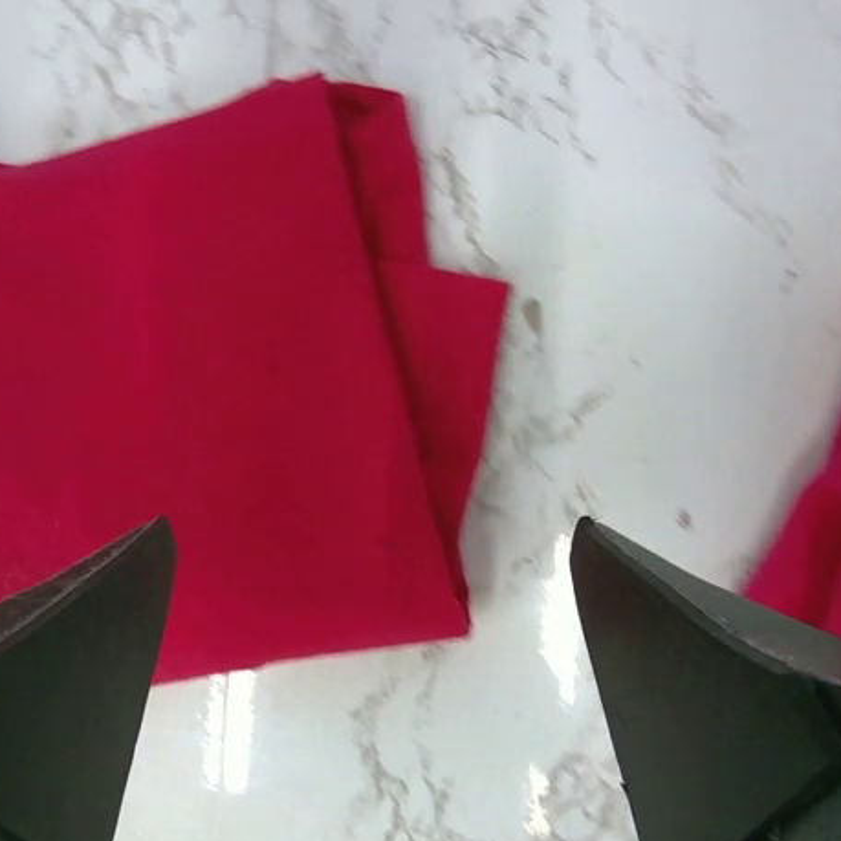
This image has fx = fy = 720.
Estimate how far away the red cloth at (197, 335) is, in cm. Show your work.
True size: about 20.3 cm
Endpoints: (157, 128), (261, 664)
Size in the image = sqrt((261 - 157)^2 + (664 - 128)^2) = 546 px
Distance from the camera = focal length * true size / size in the image = 720 * 20.3 / 546 = 26.8 cm
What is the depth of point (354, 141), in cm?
26.4
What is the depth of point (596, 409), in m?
0.27
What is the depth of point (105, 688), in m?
0.11
